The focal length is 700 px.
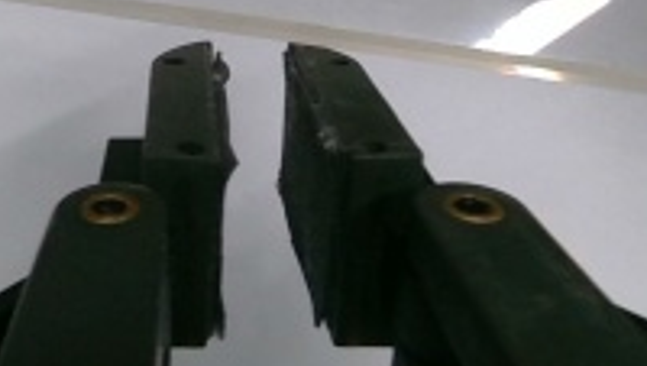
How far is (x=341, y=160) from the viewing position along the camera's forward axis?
80mm

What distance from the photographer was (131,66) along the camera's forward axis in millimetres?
136

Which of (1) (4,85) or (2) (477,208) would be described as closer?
(2) (477,208)

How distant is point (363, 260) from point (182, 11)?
3.32 inches

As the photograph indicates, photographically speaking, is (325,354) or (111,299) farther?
(325,354)

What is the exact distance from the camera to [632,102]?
17.2 cm

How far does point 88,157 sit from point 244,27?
4.3 cm

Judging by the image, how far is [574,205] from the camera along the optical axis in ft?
0.515

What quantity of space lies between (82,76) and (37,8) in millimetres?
18

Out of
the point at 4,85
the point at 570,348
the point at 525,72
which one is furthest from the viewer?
the point at 525,72

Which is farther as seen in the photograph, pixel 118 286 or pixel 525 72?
pixel 525 72

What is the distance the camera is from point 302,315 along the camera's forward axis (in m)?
0.131

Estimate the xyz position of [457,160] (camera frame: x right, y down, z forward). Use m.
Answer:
(0.027, -0.005, 0.152)

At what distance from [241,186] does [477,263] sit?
0.250 feet

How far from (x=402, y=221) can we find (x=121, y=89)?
0.251ft

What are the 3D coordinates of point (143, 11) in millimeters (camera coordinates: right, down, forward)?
(-38, -36, 141)

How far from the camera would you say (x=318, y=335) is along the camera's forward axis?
0.131 m

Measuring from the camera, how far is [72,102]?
130 millimetres

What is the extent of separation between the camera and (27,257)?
11.8cm

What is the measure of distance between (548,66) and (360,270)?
10.7cm

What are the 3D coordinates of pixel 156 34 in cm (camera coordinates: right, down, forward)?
(-3.4, -3.0, 13.9)

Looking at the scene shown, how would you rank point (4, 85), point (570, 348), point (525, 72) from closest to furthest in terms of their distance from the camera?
1. point (570, 348)
2. point (4, 85)
3. point (525, 72)

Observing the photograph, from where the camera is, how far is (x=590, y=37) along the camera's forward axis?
0.175 meters
